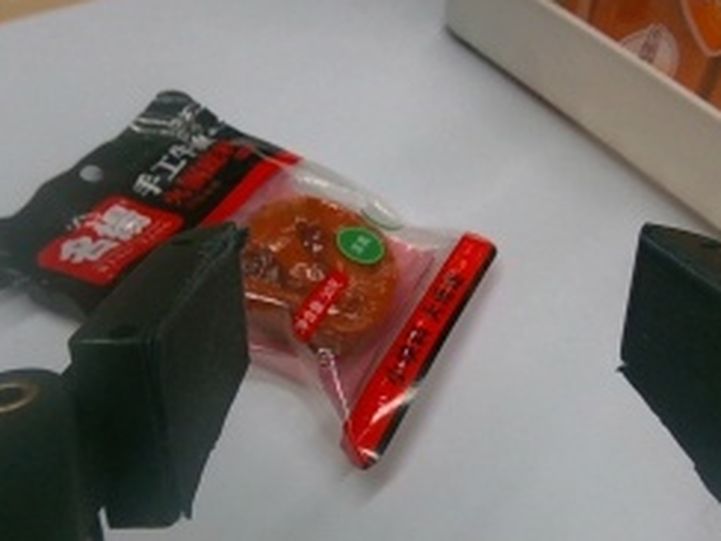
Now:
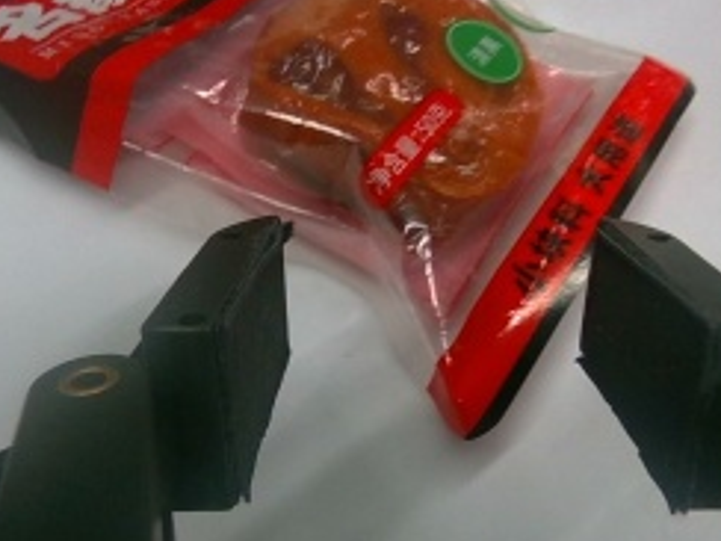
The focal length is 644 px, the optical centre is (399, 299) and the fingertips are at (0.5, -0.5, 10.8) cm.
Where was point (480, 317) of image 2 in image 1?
[366, 399]
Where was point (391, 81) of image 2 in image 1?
[306, 268]
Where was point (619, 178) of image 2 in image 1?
[448, 310]
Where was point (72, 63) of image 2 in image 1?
[119, 273]
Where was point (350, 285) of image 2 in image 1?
[290, 389]
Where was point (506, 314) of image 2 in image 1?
[382, 397]
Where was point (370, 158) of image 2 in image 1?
[296, 314]
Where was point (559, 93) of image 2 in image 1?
[412, 261]
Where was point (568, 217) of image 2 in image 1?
[417, 337]
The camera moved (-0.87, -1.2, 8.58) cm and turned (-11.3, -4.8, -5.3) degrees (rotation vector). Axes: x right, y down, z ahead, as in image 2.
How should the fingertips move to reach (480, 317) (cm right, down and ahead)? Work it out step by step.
Same point in image 1: (366, 399)
Lens distortion: small
Without the rotation = (366, 399) rotated by (11.3, 4.8, 5.3) degrees = (417, 270)
Disparity in x = 417 - 480 = -63 px
Pixels from centre = 417 - 399 = 18 px
Depth = (focal length * move right - pixels from centre * move ahead) / disparity = (644 * (-0.87) - 18 * 8.58) / (-63) = (-560.28 - 154.44) / (-63) = -714.72 / (-63) = 11.3 cm
Right of the camera = (x - centre x) * depth / focal length = (480 - 399) * 11.3 / 644 = 1.4 cm
Down from the camera = (y - centre y) * depth / focal length = (317 - 299) * 11.3 / 644 = 0.3 cm
Offset = (right, down, depth) - fingertips = (1.4, 0.3, 11.3) - (0.5, -0.5, 10.8) = (0.9, 0.8, 0.5) cm
Between the fingers? yes
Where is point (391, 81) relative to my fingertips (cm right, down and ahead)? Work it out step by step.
Same point in image 1: (306, 268)
Lens distortion: small
Without the rotation = (306, 268) rotated by (11.3, 4.8, 5.3) degrees = (368, 132)
Disparity in y = 132 - 81 = 51 px
Pixels from centre = 132 - 299 = -167 px
Depth = (focal length * move down - pixels from centre * move ahead) / disparity = (644 * (-1.2) - (-167) * 8.58) / 51 = (-772.8 - (-1432.86)) / 51 = 660.06 / 51 = 12.9 cm
Right of the camera = (x - centre x) * depth / focal length = (391 - 399) * 12.9 / 644 = -0.2 cm
Down from the camera = (y - centre y) * depth / focal length = (81 - 299) * 12.9 / 644 = -4.4 cm
Offset = (right, down, depth) - fingertips = (-0.2, -4.4, 12.9) - (0.5, -0.5, 10.8) = (-0.7, -3.9, 2.1) cm
Between the fingers? no
